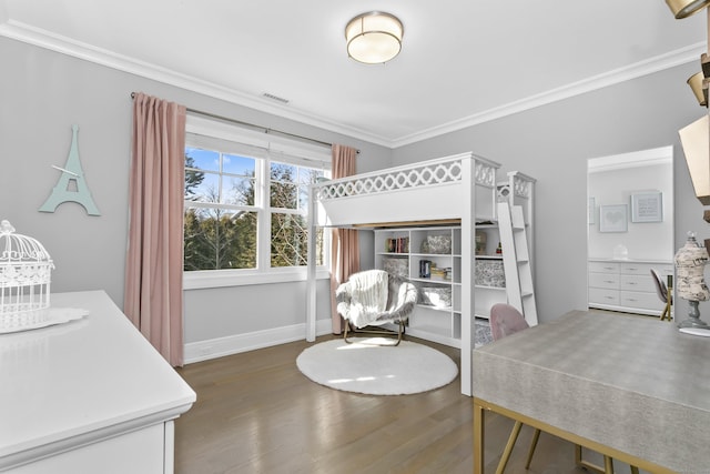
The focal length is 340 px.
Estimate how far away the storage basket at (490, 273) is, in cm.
348.2
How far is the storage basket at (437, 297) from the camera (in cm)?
394.5
